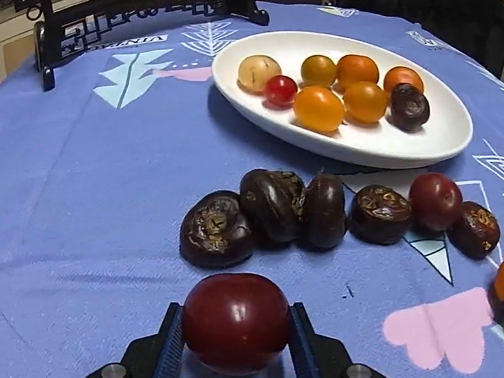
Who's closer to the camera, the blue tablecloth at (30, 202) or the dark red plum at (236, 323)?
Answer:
The dark red plum
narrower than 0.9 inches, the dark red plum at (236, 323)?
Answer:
No
